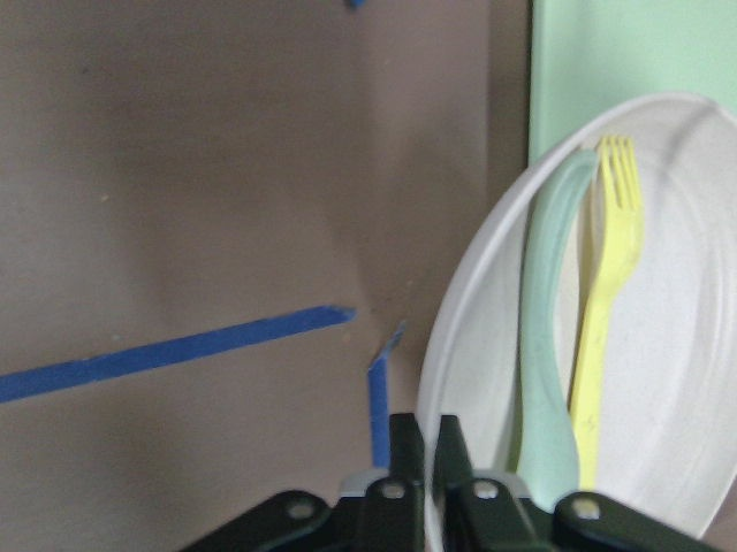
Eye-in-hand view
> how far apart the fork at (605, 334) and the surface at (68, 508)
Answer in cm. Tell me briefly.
My estimate is 21.9 cm.
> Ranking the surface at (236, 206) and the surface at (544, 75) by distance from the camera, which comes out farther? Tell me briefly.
The surface at (544, 75) is more distant.
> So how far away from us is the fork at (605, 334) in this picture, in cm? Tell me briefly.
22.1 cm from the camera.
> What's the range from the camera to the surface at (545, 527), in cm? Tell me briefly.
10.9 cm, roughly.
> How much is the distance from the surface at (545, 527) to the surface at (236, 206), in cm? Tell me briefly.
Looks like 14.9 cm.
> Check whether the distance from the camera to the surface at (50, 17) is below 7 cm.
no
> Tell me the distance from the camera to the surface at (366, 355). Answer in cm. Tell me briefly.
Roughly 24.0 cm.
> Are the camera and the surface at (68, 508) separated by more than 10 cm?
yes
